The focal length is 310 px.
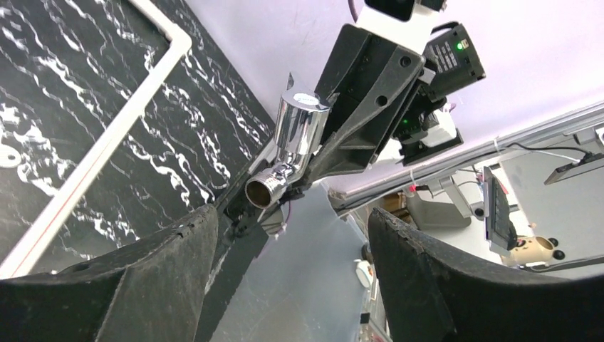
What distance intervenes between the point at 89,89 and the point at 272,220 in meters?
0.413

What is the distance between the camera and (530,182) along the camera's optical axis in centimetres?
301.5

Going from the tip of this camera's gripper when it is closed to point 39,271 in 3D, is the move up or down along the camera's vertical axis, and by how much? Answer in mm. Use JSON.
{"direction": "down", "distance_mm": 90}

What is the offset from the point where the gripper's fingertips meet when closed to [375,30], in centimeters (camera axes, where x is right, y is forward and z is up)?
(6.4, 8.7, 12.8)

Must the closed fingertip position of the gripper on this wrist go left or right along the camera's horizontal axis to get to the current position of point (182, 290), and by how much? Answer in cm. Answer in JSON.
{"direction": "left", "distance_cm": 3.6}

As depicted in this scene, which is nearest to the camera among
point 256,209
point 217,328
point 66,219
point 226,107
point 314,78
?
point 66,219

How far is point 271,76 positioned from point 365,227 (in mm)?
591

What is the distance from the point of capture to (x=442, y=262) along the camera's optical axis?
7.7cm

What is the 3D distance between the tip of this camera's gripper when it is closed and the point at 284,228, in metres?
0.566

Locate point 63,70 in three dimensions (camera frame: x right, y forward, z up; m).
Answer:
(-0.337, 0.441, 0.151)

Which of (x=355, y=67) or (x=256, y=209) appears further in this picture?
(x=256, y=209)

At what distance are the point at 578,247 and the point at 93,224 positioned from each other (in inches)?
132.71

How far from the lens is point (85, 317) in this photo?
57 millimetres

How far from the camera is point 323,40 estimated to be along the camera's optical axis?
28.53 inches

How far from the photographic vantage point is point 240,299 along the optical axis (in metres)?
0.539

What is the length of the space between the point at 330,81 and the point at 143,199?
36.4 centimetres

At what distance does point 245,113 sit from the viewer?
755 millimetres

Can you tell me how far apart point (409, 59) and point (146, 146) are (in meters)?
0.434

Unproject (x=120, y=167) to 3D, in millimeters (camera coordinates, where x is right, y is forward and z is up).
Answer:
(-263, 455, 9)

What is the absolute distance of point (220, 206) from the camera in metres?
0.582

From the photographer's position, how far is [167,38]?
0.627 metres

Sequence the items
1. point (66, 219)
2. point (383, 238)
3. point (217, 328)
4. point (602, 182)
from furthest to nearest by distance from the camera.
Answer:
1. point (602, 182)
2. point (217, 328)
3. point (66, 219)
4. point (383, 238)

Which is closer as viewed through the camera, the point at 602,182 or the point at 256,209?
the point at 256,209

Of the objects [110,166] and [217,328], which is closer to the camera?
[110,166]

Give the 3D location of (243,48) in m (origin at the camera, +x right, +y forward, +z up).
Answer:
(-0.137, 0.788, 0.322)

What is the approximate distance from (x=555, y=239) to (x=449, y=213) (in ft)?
2.773

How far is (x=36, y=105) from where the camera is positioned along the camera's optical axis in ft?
1.303
